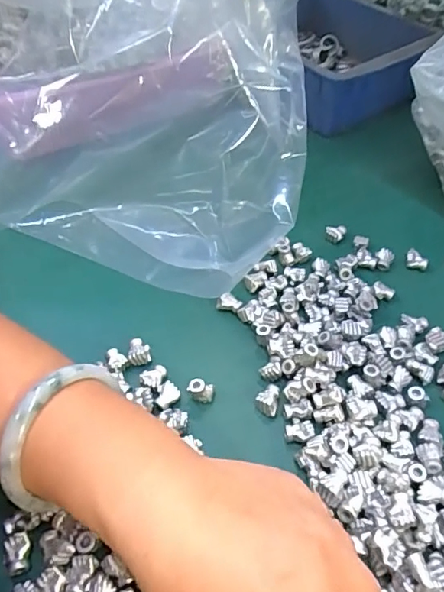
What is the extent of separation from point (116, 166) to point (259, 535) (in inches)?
12.57

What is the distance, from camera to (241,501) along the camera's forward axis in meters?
0.198

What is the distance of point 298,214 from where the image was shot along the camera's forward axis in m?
0.421

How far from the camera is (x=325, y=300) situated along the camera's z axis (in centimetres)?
35.6

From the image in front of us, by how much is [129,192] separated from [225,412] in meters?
0.217

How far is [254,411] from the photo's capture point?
1.011 feet

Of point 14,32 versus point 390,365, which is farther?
point 14,32

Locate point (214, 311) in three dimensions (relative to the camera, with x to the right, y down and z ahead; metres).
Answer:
(-0.005, 0.011, 0.360)

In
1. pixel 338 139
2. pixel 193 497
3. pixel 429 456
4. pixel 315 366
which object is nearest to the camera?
pixel 193 497

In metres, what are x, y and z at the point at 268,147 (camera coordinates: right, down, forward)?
(0.041, -0.129, 0.413)

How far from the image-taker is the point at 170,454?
0.208m

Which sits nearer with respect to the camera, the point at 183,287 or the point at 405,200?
the point at 183,287

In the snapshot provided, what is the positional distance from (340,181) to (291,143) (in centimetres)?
7.6

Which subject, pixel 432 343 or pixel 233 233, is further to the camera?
pixel 233 233

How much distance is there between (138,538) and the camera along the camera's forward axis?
0.604 ft

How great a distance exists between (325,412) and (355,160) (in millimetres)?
295

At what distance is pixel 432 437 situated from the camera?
0.928 feet

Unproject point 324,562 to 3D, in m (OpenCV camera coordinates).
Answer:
(0.039, 0.102, 0.185)

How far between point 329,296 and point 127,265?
16.2cm

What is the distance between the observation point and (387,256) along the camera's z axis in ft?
1.259

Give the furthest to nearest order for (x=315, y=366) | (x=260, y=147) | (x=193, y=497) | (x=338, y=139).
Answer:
(x=338, y=139)
(x=260, y=147)
(x=315, y=366)
(x=193, y=497)

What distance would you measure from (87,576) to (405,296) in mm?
287

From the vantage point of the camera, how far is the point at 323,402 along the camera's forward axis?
294 mm
